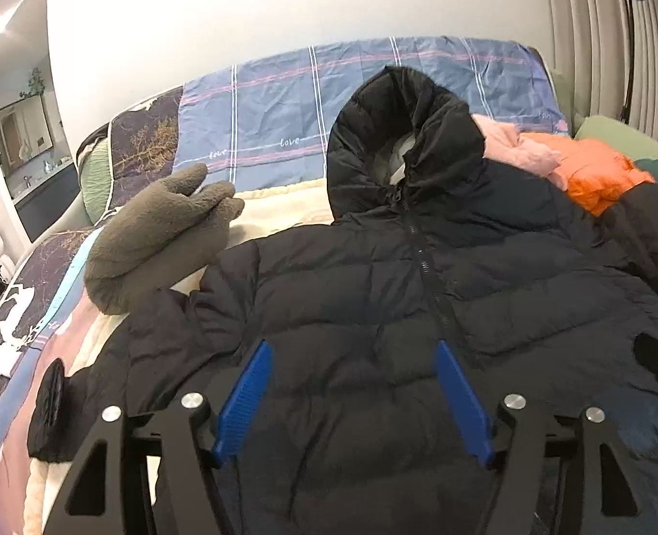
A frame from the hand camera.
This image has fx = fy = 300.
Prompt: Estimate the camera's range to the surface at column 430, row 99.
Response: Along the camera's viewing axis, the surface at column 430, row 99 is 31.7 cm out.

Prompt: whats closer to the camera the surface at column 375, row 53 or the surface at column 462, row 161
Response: Measured from the camera, the closer of the surface at column 375, row 53 and the surface at column 462, row 161 is the surface at column 462, row 161.

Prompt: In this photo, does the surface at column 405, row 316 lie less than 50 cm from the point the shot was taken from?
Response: yes

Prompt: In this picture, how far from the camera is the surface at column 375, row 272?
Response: From the look of it, the surface at column 375, row 272 is 28.1 cm from the camera.

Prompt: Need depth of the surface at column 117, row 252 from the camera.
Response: From where the picture was taken, the surface at column 117, row 252 is about 33.2 cm away.

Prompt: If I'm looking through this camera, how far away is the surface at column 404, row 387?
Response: Relative to the camera, the surface at column 404, row 387 sits at a depth of 18.9 cm.

